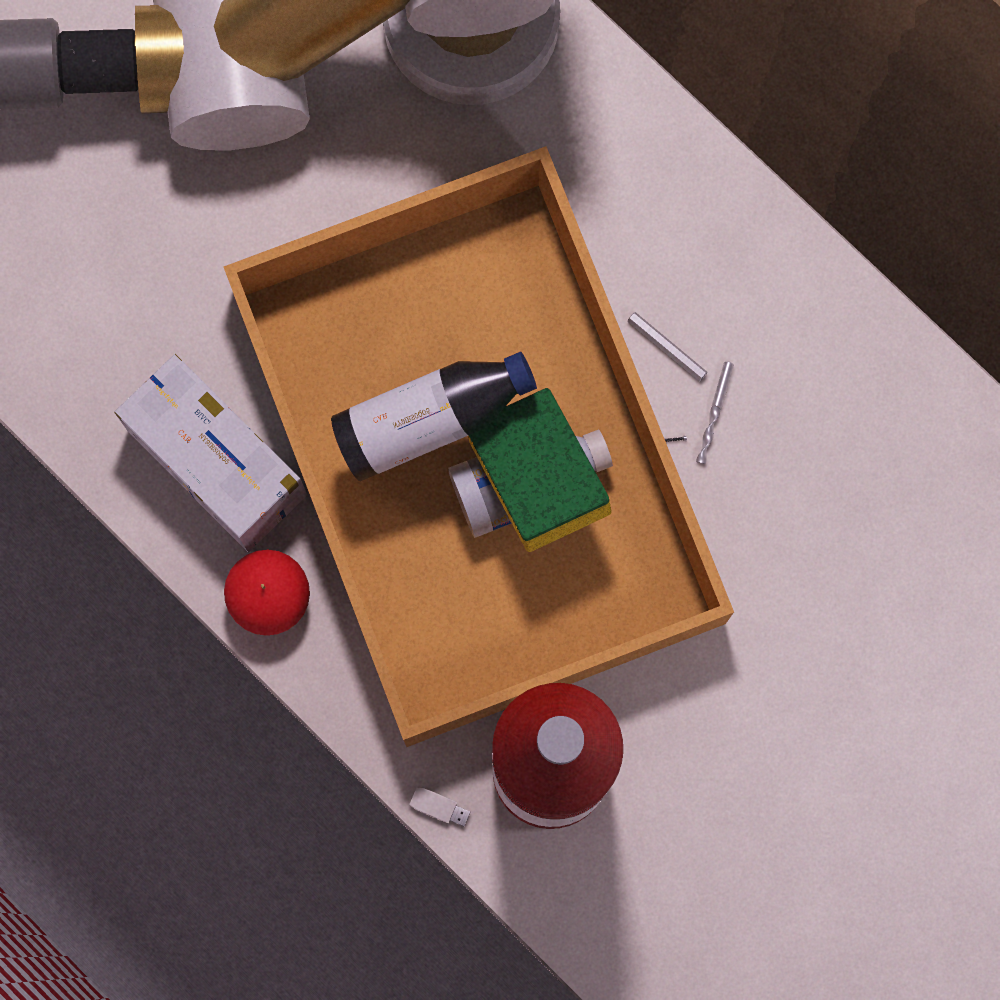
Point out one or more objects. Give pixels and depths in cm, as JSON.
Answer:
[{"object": "box", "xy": [211, 452], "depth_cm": 199.3}, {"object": "bottle", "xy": [555, 754], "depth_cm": 172.3}]

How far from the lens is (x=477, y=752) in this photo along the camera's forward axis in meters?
2.034

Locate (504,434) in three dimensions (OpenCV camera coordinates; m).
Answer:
(0.003, -0.049, 1.994)

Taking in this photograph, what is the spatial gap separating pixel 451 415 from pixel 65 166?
394mm

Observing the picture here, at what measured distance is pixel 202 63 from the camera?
2004mm

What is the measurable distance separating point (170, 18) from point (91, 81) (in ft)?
0.252

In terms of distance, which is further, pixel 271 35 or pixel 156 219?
pixel 156 219

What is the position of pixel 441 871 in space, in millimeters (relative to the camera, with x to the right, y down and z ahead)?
(-58, 370, 2679)

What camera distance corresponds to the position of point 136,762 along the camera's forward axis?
269.5 centimetres

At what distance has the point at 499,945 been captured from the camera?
266.7 cm

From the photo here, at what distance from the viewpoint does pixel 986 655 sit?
6.714 feet

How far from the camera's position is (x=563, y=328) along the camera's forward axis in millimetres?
2084

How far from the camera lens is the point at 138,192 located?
2104mm

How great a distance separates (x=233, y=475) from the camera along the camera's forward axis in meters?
1.990

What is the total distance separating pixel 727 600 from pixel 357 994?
85.5 centimetres

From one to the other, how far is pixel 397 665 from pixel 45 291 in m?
0.401
